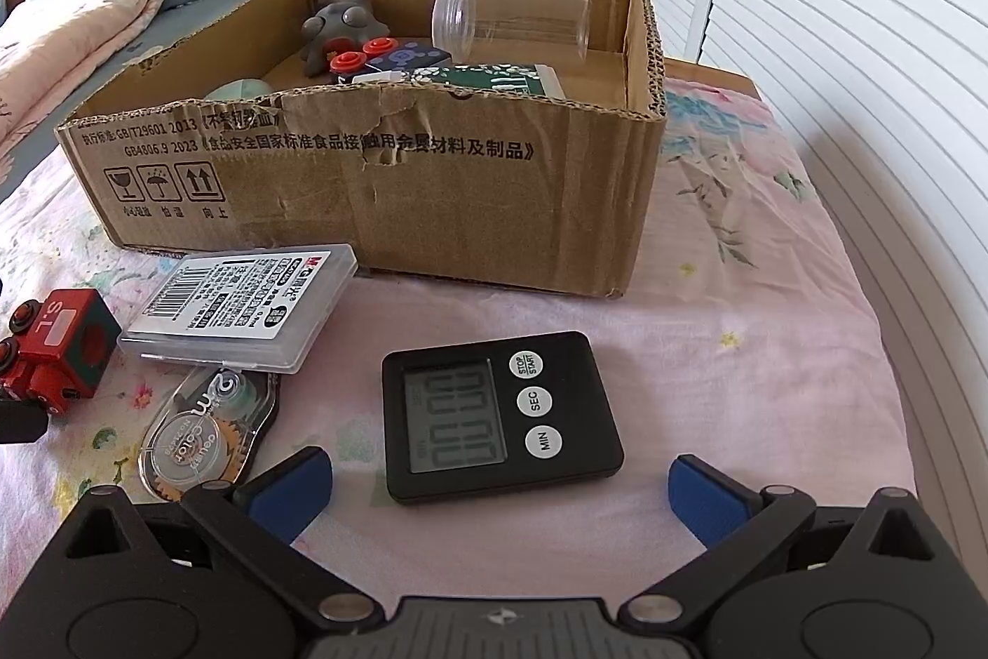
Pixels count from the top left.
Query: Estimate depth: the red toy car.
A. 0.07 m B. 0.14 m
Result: B
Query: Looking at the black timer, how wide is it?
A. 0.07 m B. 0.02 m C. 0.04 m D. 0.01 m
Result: A
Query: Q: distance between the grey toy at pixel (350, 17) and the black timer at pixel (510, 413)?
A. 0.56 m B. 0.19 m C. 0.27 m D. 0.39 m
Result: C
